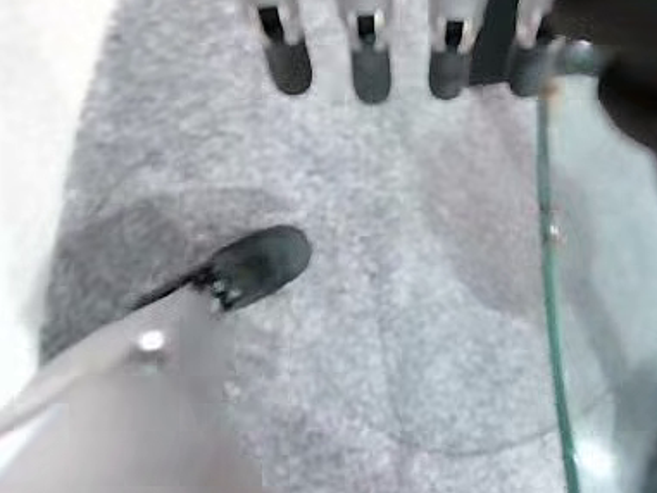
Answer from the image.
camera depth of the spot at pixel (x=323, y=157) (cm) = 63
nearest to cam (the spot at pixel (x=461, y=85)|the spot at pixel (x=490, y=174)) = spot at pixel (x=461, y=85)
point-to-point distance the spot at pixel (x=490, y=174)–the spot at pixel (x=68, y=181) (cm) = 48
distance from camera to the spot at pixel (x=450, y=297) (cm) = 66
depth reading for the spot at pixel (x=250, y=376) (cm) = 63
